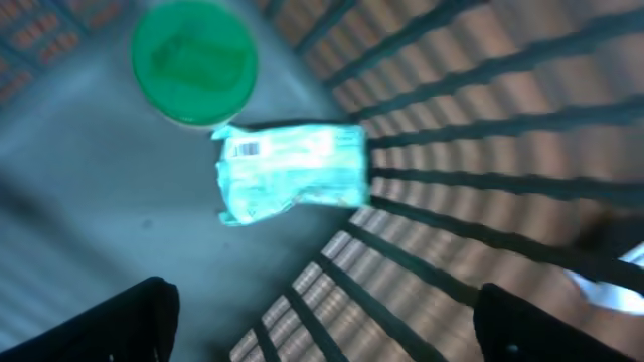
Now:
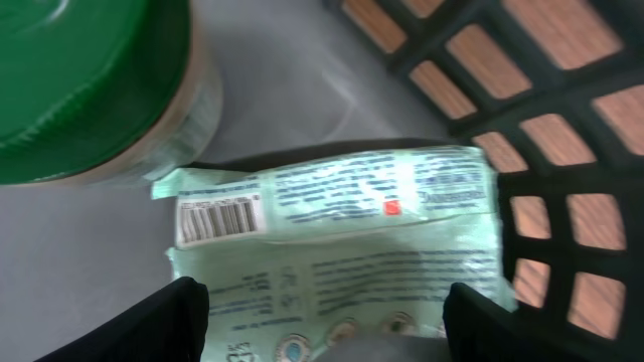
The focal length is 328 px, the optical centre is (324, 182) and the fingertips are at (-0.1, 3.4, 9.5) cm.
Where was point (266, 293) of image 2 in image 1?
[264, 181]
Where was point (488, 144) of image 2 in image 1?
[365, 124]
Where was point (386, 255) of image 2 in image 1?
[316, 169]
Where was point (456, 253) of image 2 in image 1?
[346, 169]
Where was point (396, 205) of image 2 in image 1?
[322, 148]
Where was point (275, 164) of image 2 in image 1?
[269, 126]
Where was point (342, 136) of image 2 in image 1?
[298, 115]
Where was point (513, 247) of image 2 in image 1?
[374, 171]
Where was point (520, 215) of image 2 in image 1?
[377, 157]
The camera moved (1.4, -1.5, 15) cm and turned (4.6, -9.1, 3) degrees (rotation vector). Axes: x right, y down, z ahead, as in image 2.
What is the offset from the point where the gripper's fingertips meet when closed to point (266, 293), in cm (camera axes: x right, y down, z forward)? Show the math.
Match in image 1: (264, 181)
Lens distortion: small
Without the rotation = (264, 181) rotated by (-4.6, 9.1, -3) degrees = (317, 209)
Disparity in y = 209 - 293 = -84 px
Pixels from centre = 209 - 182 = 27 px
Depth = (focal length × move down - pixels from centre × move ahead) / disparity = (328 × (-1.5) - 27 × 15) / (-84) = (-492 - 405) / (-84) = -897 / (-84) = 10.7 cm
Right of the camera = (x - centre x) × depth / focal length = (266 - 324) × 10.7 / 328 = -1.9 cm
Down from the camera = (y - centre y) × depth / focal length = (293 - 182) × 10.7 / 328 = 3.6 cm
Offset = (right, down, depth) - fingertips = (-1.9, 3.6, 10.7) - (-0.1, 3.4, 9.5) = (-1.8, 0.2, 1.2) cm
Between the fingers? maybe
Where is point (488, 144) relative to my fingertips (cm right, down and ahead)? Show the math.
Match in image 1: (365, 124)
Lens distortion: small
Without the rotation = (365, 124) rotated by (-4.6, 9.1, -3) degrees = (416, 146)
Disparity in x = 416 - 488 = -72 px
Pixels from centre = 416 - 324 = 92 px
Depth = (focal length × move right - pixels from centre × move ahead) / disparity = (328 × 1.4 - 92 × 15) / (-72) = (459.2 - 1380) / (-72) = -920.8 / (-72) = 12.8 cm
Right of the camera = (x - centre x) × depth / focal length = (488 - 324) × 12.8 / 328 = 6.4 cm
Down from the camera = (y - centre y) × depth / focal length = (144 - 182) × 12.8 / 328 = -1.5 cm
Offset = (right, down, depth) - fingertips = (6.4, -1.5, 12.8) - (-0.1, 3.4, 9.5) = (6.5, -4.9, 3.3) cm
Between the fingers? no
